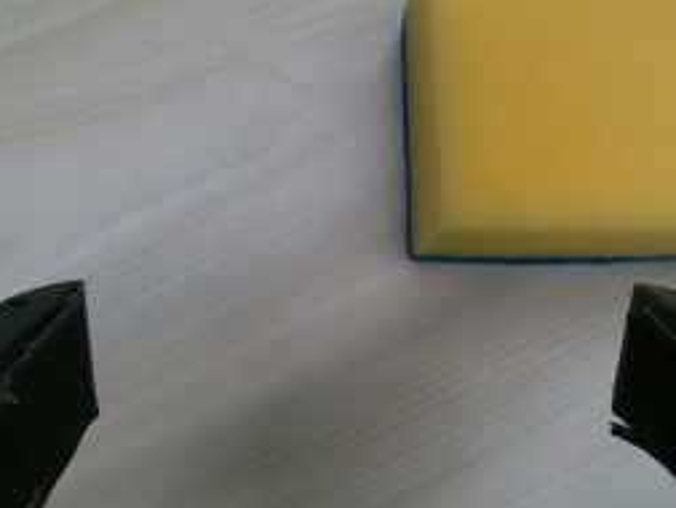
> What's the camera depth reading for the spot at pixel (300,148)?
15.1 centimeters
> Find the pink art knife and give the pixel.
not in the image
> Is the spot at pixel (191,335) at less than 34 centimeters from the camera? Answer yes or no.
yes
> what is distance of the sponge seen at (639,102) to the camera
12.1 centimeters
